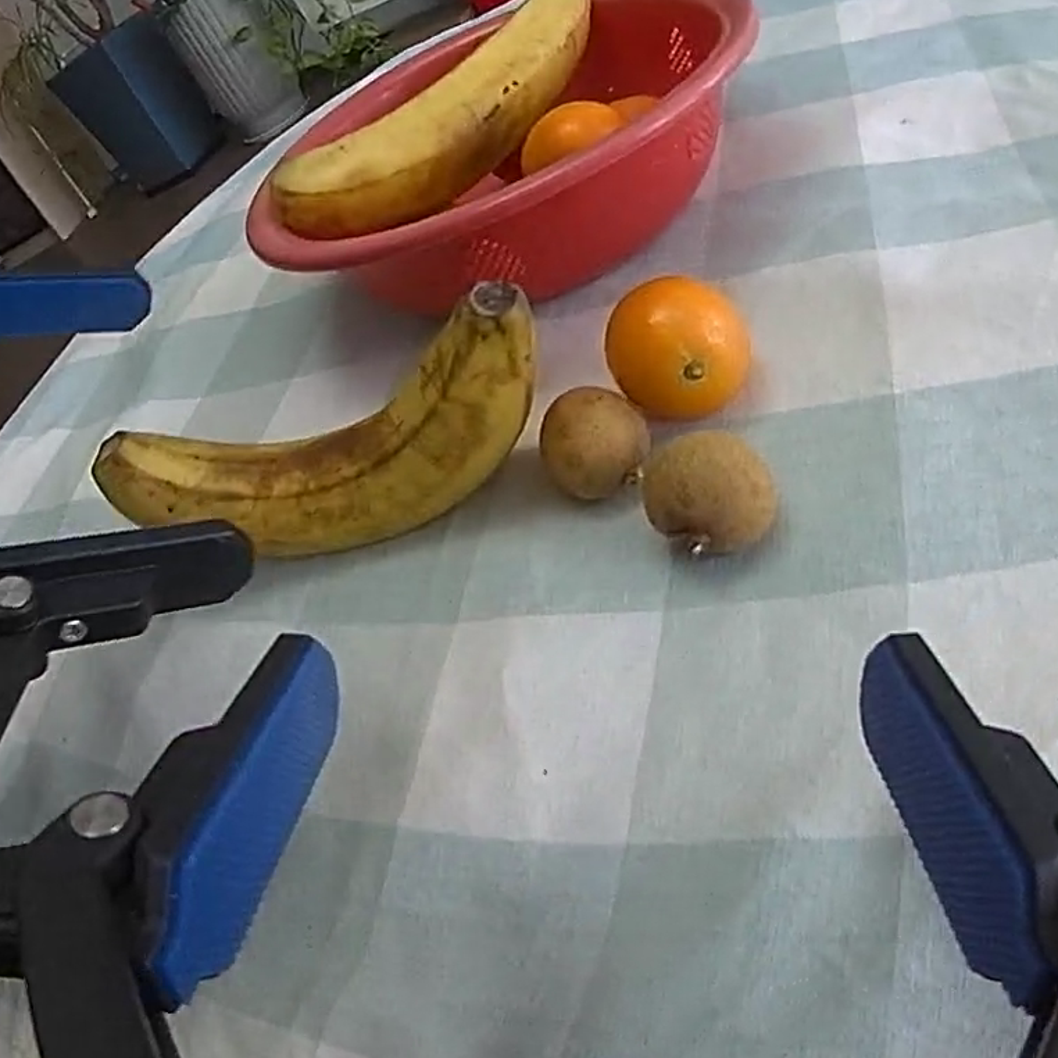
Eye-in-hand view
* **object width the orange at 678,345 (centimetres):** 3.6
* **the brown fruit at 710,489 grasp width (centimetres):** 2.8
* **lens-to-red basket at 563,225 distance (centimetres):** 23.9
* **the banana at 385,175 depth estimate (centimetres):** 26.3
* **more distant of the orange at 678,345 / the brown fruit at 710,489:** orange
